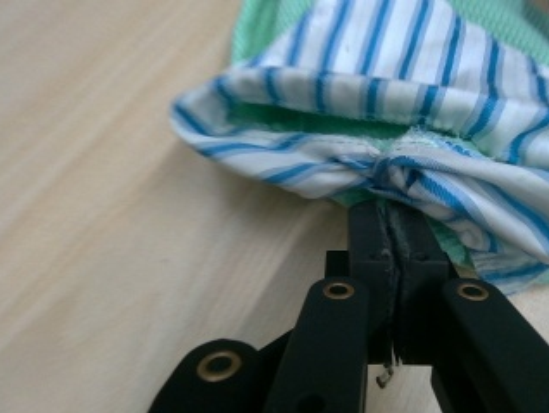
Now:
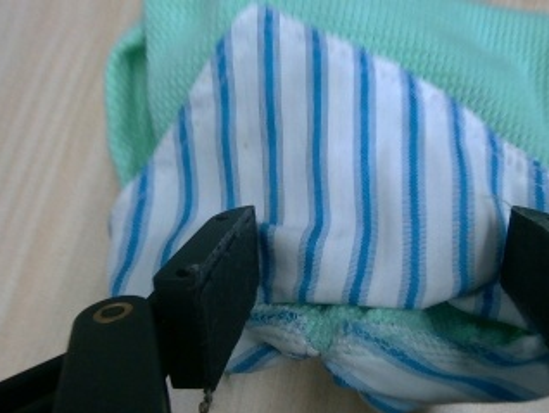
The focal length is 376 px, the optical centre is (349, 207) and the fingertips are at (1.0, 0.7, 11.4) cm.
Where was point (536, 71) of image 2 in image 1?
out of view
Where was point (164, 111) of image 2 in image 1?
[289, 15]
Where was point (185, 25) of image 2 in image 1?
out of view
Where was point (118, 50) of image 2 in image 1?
out of view
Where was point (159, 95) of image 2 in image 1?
[290, 4]
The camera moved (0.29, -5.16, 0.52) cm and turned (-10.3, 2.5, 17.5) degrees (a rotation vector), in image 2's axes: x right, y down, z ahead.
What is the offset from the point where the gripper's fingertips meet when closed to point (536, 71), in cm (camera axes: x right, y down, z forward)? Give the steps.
Same point in image 1: out of view, so can't triangulate
Depth ≈ 12.4 cm
Right of the camera = (x − centre x) × depth / focal length = (536 − 349) × 12.4 / 376 = 6.2 cm
Down from the camera = (y − centre y) × depth / focal length = (71 − 207) × 12.4 / 376 = -4.5 cm
From the fingertips = (right, down, depth) − fingertips = (6.2, -4.5, 12.4) − (1.0, 0.7, 11.4) = (5.2, -5.2, 1.0) cm
Would closing now pinch that exact spot? no
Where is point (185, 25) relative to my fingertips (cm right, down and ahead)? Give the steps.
Same point in image 1: out of view, so can't triangulate
Depth ≈ 12.6 cm
Right of the camera = (x − centre x) × depth / focal length = (185 − 349) × 12.6 / 376 = -5.5 cm
Down from the camera = (y − centre y) × depth / focal length = (25 − 207) × 12.6 / 376 = -6.1 cm
From the fingertips = (right, down, depth) − fingertips = (-5.5, -6.1, 12.6) − (1.0, 0.7, 11.4) = (-6.5, -6.8, 1.2) cm
Would closing now pinch that exact spot? no
